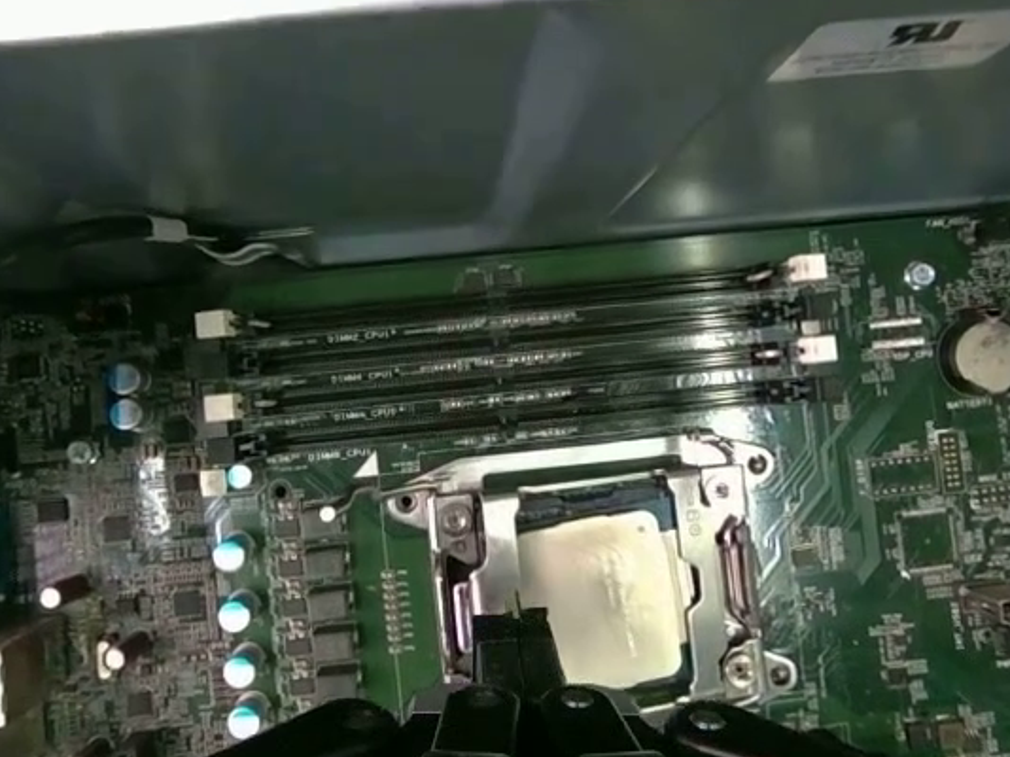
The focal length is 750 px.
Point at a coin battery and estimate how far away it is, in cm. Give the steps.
Pixel: (980, 349)
Opposite edges: (983, 309), (983, 394)
Size in pixels = 394 - 309 = 85 px
Real size ≈ 2.3 cm
Distance = focal length · real size / size in pixels = 750 · 2.3 / 85 = 20.3 cm
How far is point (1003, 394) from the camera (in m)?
0.205
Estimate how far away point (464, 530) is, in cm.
19.0
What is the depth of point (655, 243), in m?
0.201
